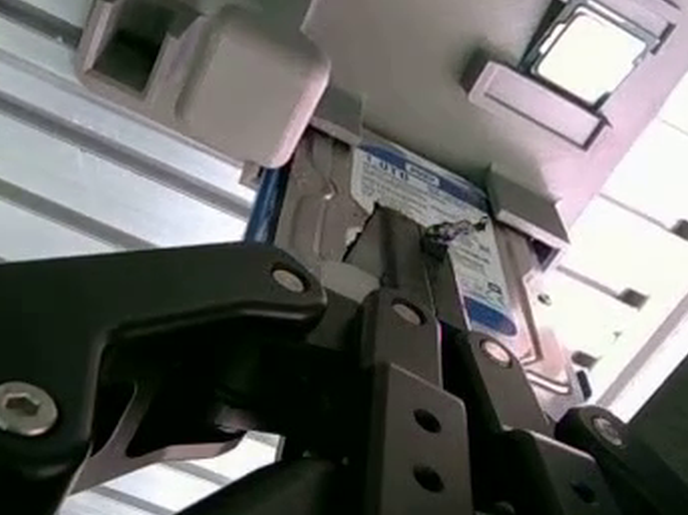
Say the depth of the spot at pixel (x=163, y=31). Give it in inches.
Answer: 11.9 inches
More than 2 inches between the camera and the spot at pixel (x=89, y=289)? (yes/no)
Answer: Yes
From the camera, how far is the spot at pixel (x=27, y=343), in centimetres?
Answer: 8.0 centimetres
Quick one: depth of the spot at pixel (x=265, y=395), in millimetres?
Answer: 110 millimetres
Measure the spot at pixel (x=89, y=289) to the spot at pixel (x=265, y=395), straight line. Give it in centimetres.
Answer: 3.0 centimetres
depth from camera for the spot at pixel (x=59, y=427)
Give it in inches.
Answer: 2.8 inches
